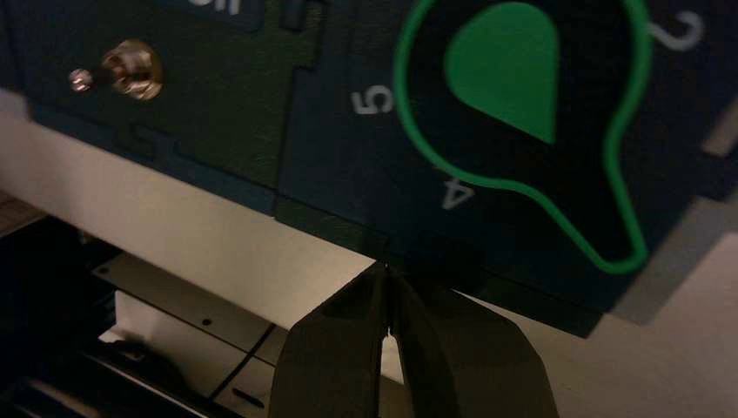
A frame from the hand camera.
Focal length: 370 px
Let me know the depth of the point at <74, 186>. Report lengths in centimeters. 26.3 centimeters
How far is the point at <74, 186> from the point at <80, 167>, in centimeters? 1.9 centimeters
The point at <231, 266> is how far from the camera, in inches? 9.7 inches
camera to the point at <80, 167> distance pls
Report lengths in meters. 0.254 meters
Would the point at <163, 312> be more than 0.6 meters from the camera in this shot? no
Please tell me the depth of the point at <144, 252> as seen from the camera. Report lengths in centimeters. 26.6 centimeters
